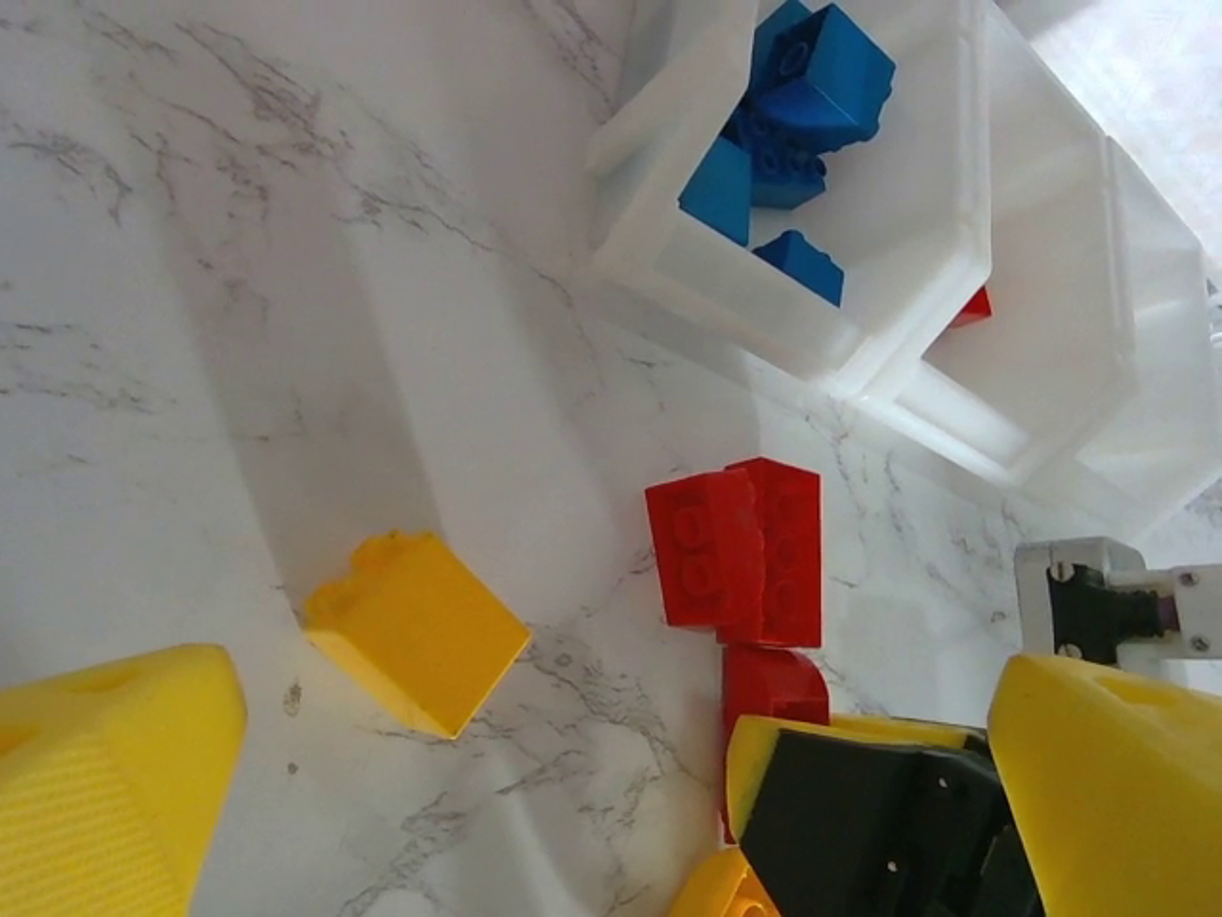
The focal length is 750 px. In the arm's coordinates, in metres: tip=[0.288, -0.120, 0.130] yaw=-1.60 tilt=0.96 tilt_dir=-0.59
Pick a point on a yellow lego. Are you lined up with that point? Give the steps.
Yellow lego: at (415, 627)
Going straight down, the gripper lands at: (373, 669)
Error right in the image: about 0.009 m
Error up in the image: about 0.009 m
Image right, in the arm's axes = (cos(yaw), sin(yaw)) = (cos(-1.60), sin(-1.60)) = (-0.029, -1.000)
Image up, in the arm's axes = (-sin(yaw), cos(yaw)) = (1.000, -0.029)
Move = error right * image right + error up * image up = 0.009 * (-0.029, -1.000) + 0.009 * (1.000, -0.029) = (0.009, -0.009) m
Goal = tip + move = (0.288, -0.120) + (0.009, -0.009) = (0.297, -0.129) m
Distance to move = sqrt(0.009^2 + (-0.009)^2) = 0.013 m
Lined up (within 0.02 m)? 0.013 < 0.02, so yes
